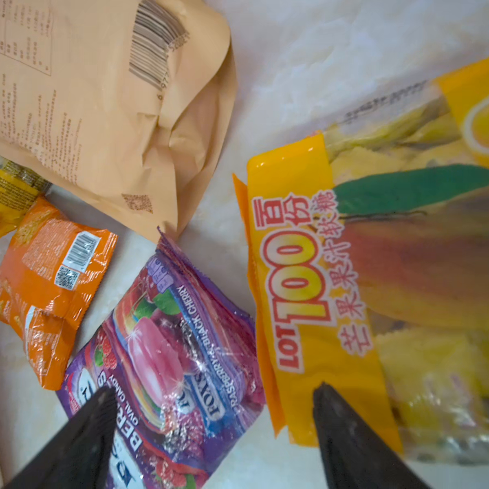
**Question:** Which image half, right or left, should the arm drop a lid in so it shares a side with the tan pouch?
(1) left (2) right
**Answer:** 1

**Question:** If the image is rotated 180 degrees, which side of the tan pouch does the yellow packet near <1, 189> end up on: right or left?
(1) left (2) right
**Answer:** 2

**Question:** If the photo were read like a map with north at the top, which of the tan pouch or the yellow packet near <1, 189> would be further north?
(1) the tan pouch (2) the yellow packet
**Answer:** 1

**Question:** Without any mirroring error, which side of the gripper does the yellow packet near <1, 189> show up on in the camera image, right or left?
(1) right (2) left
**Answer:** 2

